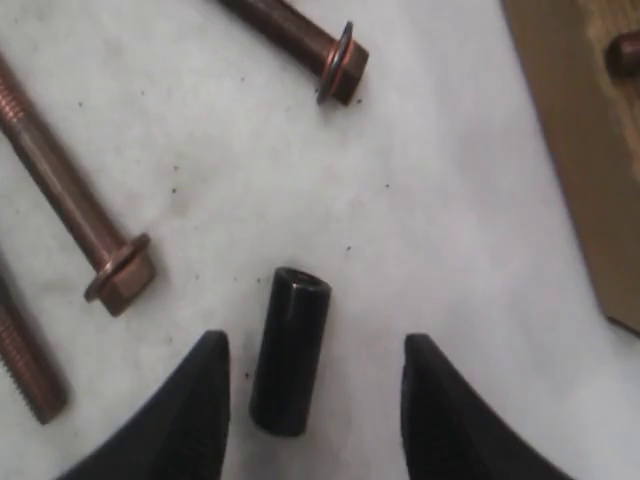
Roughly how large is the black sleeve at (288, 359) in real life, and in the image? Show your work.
Physical span ≈ 4.4 cm
Edges: (274, 435), (305, 272)
Span in the image = √((305 - 274)² + (435 - 272)²) = 166 px
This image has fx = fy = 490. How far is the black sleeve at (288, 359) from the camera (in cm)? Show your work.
Depth = focal length · physical span / span in the image = 490 · 4.4 / 166 = 13.0 cm
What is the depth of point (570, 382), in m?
0.161
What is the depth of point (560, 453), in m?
0.161
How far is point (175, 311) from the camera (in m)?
0.142
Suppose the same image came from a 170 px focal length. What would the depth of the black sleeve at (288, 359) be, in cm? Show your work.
Depth = focal length · physical span / span in the image = 170 · 4.4 / 166 = 4.5 cm
